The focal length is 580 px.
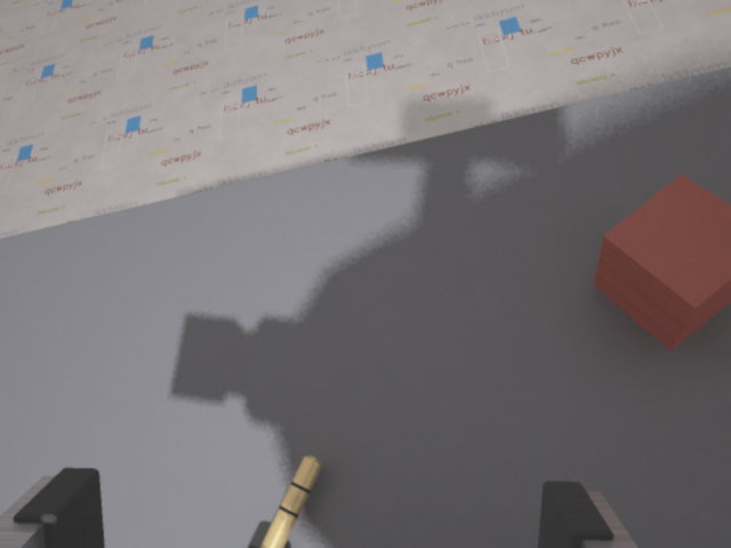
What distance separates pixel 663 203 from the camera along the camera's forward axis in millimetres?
167

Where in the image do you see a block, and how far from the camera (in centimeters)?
[669,262], 15.8 centimeters

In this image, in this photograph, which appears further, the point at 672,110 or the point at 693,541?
the point at 672,110

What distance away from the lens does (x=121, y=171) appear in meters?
1.229

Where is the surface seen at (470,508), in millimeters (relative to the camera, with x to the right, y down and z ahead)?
(30, 68, 169)

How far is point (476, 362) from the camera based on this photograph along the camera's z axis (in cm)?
18.9

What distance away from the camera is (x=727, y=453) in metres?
0.160

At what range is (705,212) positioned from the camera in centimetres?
16.2

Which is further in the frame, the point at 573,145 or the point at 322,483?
the point at 573,145

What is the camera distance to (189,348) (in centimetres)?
21.9

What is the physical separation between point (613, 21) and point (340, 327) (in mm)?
1123

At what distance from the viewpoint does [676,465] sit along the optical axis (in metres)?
0.162

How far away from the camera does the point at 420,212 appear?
223mm

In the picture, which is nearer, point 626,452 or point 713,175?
point 626,452

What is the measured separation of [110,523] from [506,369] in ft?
0.460

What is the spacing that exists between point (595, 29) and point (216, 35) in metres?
0.842

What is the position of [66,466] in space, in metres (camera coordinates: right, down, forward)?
(-0.107, 0.069, 0.208)

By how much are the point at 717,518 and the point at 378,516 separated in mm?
92
